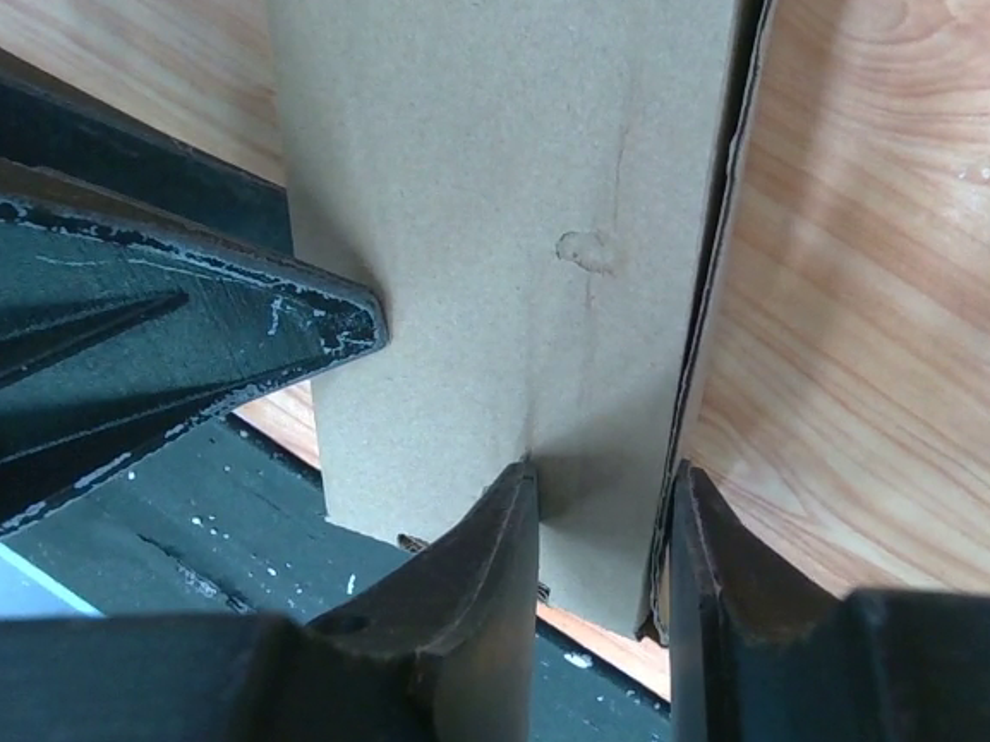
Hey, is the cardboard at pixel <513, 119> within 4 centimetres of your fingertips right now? no
